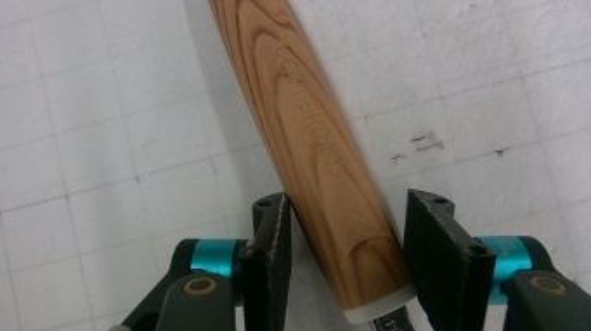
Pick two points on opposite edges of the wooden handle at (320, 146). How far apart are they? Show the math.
Actual size ≈ 2.1 cm
Edge pixels: (276, 166), (351, 133)
Size in the image = √((351 − 276)² + (166 − 133)²) = 82 px
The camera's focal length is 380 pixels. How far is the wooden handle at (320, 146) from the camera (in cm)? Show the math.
Distance = focal length × actual size ÷ size in the image = 380 × 2.1 ÷ 82 = 9.7 cm
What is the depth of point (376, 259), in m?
0.09
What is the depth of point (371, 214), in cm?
9.1
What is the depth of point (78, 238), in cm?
11.7
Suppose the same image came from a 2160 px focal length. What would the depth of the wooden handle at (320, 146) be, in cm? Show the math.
Distance = focal length × actual size ÷ size in the image = 2160 × 2.1 ÷ 82 = 55.3 cm
